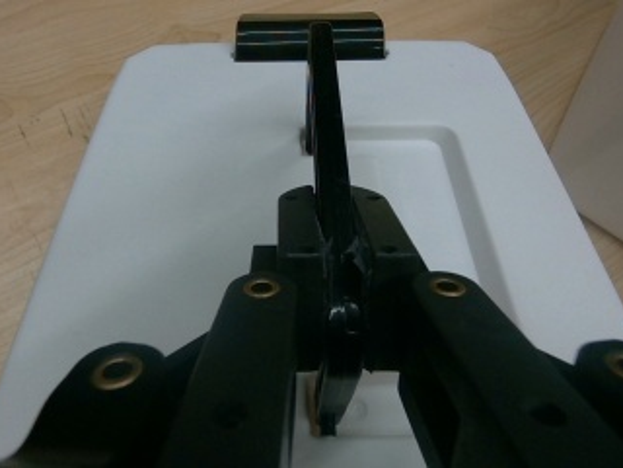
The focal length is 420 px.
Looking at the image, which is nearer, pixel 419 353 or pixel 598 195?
pixel 419 353

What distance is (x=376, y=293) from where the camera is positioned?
0.083 meters

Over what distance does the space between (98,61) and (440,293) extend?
0.230m

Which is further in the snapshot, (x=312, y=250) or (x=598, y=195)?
(x=598, y=195)

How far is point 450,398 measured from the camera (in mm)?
62

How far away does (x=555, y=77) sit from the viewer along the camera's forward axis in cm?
29.2

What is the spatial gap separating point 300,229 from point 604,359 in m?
0.059

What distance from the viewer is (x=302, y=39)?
0.193 m

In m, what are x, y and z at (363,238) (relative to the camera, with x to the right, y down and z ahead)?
(0.011, 0.001, 0.093)

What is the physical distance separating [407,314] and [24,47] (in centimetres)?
25.0

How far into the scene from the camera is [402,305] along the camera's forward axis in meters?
0.081

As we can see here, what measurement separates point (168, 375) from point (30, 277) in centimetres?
15.5

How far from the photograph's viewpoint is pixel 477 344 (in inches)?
2.46

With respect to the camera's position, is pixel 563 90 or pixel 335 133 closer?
pixel 335 133

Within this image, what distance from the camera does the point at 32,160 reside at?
198 mm

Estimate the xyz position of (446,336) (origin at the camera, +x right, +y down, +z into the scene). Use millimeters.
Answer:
(20, 15, 64)

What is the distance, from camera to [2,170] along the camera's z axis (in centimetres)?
19.4

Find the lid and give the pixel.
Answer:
(180, 195)
